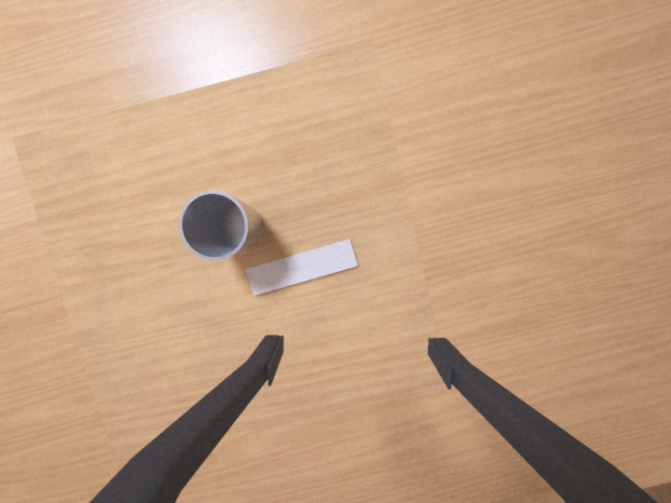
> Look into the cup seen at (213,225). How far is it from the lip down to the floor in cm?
Approximately 6.4 cm.
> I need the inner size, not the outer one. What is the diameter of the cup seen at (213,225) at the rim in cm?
Approximately 5.5 cm.
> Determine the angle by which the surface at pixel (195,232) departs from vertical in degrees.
Approximately 5 deg.
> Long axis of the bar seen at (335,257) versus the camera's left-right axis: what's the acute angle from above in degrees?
Approximately 16 deg.
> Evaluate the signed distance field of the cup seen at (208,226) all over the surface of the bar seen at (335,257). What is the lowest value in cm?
Approximately 2.4 cm.
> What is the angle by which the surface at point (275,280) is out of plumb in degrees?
Approximately 90 deg.
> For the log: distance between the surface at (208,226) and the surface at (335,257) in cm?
Approximately 13.5 cm.
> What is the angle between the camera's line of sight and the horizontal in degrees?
Approximately 85 deg.
